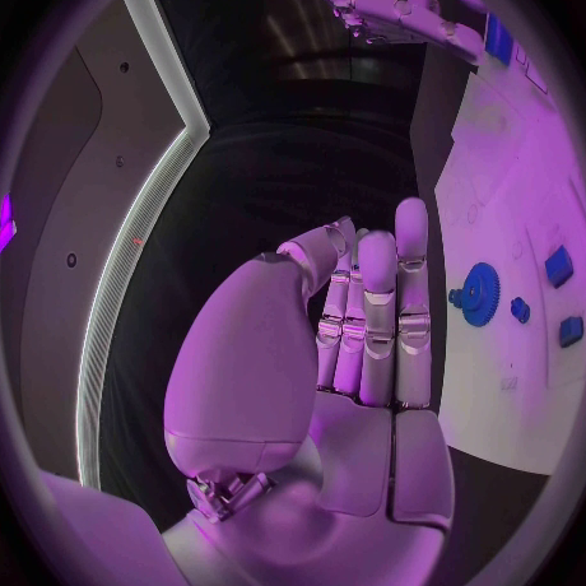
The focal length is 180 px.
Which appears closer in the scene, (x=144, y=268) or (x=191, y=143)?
(x=144, y=268)

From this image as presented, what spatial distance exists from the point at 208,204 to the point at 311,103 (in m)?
0.923

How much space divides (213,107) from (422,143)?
6.137ft

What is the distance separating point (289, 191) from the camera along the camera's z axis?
822 millimetres

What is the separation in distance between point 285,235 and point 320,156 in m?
0.459

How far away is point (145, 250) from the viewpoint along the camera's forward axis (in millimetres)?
1063

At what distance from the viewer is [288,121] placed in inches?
41.01

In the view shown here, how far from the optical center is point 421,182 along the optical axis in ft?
1.164

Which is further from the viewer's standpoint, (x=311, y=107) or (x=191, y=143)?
(x=191, y=143)

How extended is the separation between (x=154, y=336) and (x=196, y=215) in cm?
64.9

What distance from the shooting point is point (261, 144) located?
1.026 meters

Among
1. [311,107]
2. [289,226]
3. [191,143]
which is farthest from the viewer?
[191,143]

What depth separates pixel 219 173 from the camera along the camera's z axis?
41.51 inches

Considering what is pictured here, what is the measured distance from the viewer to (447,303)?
208mm

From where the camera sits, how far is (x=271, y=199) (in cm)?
83.8

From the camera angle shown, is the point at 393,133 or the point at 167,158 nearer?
the point at 393,133

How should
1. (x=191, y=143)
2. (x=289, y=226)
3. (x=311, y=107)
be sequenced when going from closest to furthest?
1. (x=289, y=226)
2. (x=311, y=107)
3. (x=191, y=143)

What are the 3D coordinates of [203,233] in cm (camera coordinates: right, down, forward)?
(-52.3, -27.3, 90.9)

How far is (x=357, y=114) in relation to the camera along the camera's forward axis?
2.823 feet

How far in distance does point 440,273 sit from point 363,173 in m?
0.679

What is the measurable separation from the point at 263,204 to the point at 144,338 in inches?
37.84

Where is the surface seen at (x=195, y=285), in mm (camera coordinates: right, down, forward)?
(-505, -28, 817)

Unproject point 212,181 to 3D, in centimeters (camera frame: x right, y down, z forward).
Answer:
(-57.5, -62.6, 105.2)
